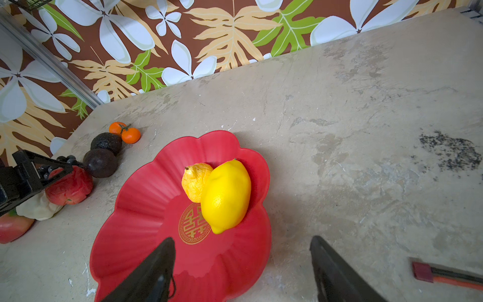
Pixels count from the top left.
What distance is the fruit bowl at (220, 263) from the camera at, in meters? Depth: 0.207 meters.
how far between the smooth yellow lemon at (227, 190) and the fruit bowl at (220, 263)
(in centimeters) 8.7 centimeters
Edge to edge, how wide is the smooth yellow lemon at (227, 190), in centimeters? Somewhere near 6.6 centimeters.
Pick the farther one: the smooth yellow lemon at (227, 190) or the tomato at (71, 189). The tomato is deeper.
